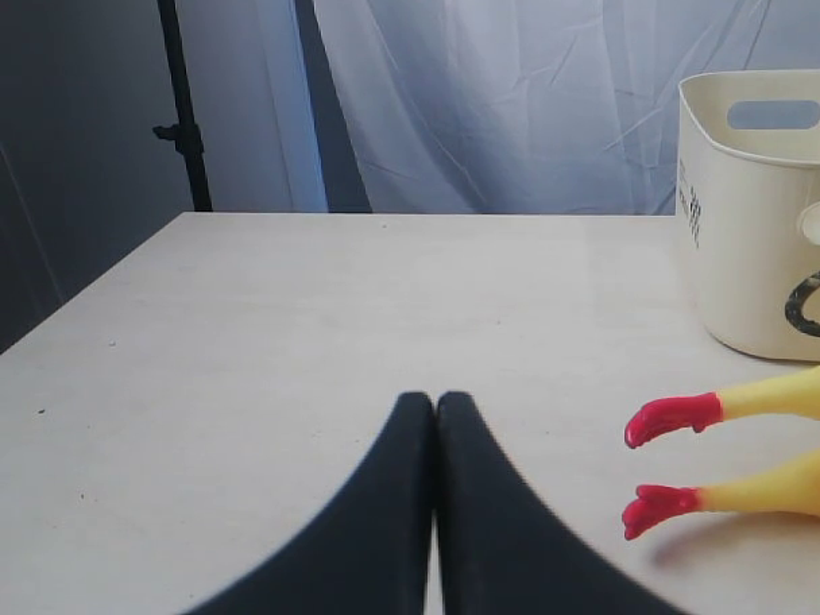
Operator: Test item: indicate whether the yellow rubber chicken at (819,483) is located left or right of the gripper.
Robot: Right
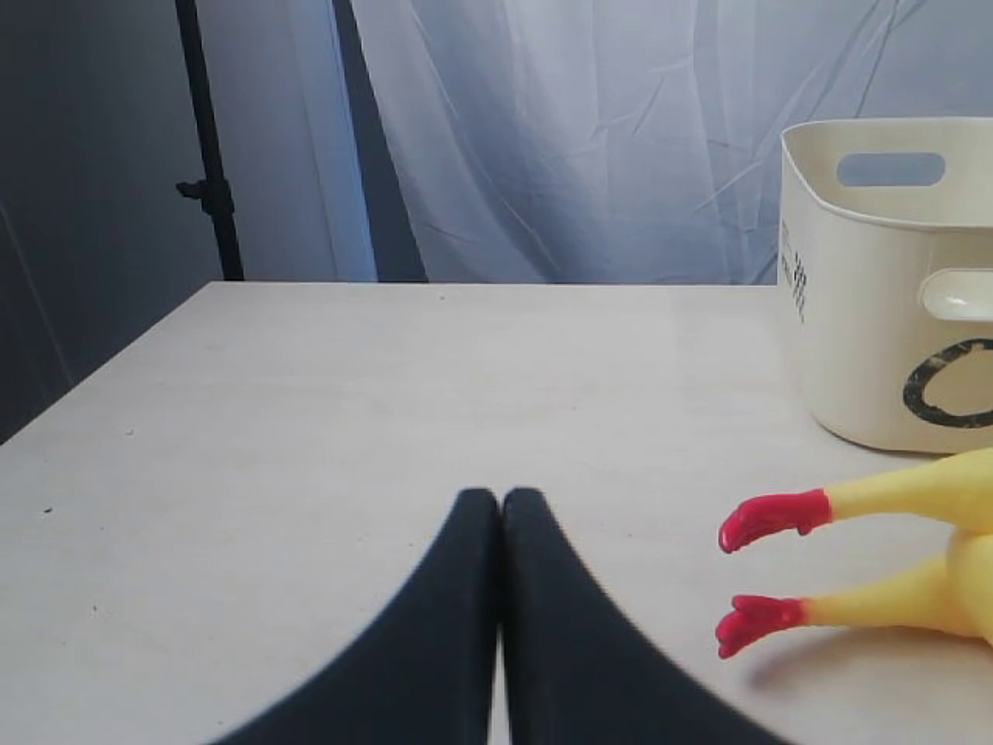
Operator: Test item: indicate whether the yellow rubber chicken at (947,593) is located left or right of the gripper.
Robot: Right
